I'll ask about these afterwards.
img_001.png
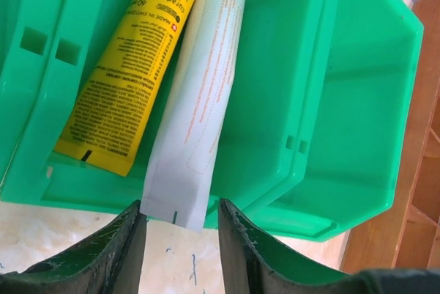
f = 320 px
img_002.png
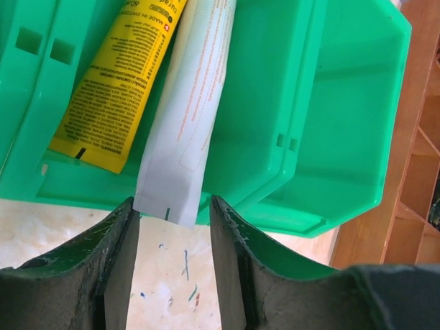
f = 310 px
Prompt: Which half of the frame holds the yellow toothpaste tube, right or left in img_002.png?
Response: left

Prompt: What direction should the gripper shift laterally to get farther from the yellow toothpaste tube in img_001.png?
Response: right

